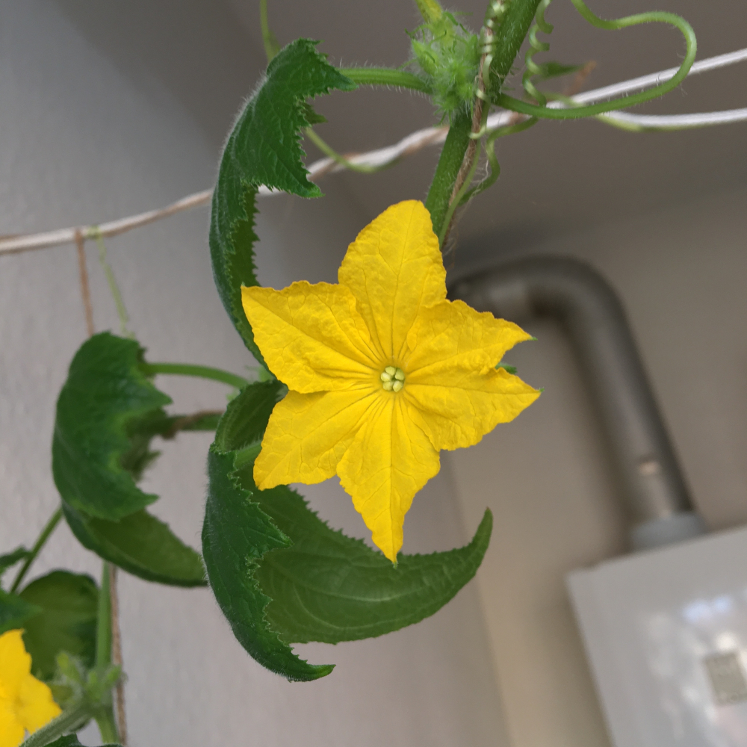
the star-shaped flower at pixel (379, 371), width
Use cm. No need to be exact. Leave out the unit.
5

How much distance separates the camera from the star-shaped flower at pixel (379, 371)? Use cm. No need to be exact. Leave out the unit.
17

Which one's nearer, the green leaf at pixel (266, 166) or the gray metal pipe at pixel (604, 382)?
green leaf

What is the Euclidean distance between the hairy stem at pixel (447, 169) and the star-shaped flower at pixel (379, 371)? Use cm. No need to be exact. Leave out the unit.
4

